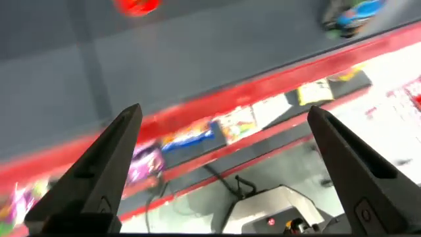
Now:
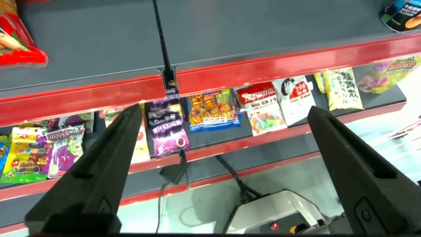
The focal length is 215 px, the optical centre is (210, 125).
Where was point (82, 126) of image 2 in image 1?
hidden
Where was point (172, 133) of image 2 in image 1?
[145, 155]
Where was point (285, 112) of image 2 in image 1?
[256, 115]
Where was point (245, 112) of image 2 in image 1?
[217, 121]
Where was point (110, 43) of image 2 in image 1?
[38, 103]
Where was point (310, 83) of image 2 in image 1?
hidden
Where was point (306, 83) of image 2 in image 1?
hidden
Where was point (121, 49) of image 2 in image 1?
[52, 109]
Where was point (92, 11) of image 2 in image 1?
[13, 65]
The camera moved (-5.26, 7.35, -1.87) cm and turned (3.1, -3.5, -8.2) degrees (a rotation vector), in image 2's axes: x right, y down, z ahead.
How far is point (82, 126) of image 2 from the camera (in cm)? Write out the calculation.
Same point in image 1: hidden, so can't triangulate
Estimated depth ≈ 63.1 cm
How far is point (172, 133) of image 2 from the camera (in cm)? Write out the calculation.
Same point in image 1: (145, 155)
Lens distortion: small
With the camera's turn undone = (145, 155) rotated by (-3.1, 3.5, 8.2) degrees = (154, 158)
Shift in y = 158 - 133 = 25 px
Pixels from centre = 158 - 125 = 33 px
Depth = (focal length × move down - pixels from centre × move ahead) / shift = (215 × 7.35 - 33 × (-1.87)) / 25 = (1580.25 - (-61.71)) / 25 = 1641.96 / 25 = 65.7 cm
